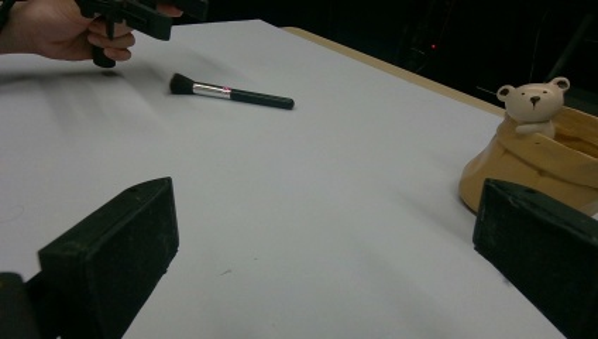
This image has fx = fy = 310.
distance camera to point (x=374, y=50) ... 160.0 centimetres
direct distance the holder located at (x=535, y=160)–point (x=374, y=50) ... 155.8 centimetres
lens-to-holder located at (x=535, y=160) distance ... 19.0 centimetres
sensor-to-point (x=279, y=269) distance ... 18.6 centimetres
